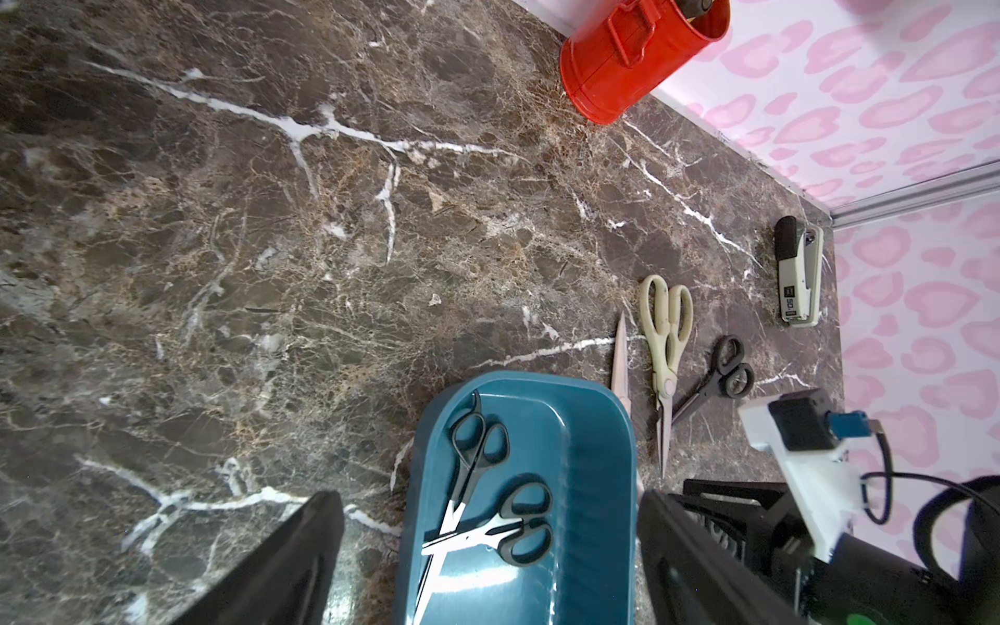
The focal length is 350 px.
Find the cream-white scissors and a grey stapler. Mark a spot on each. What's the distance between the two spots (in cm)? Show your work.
Cream-white scissors: at (668, 320), depth ≈ 38.3 cm
Grey stapler: at (797, 239), depth ≈ 50.8 cm
Gap across the image ≈ 27.3 cm
Depth gap = 50.8 - 38.3 = 12.5 cm
Total distance = √(gap across the image² + depth gap²) = √(27.3² + 12.5²) = 30.0 cm
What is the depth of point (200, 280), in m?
0.204
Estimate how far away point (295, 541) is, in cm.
7.2
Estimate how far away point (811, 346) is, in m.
0.552
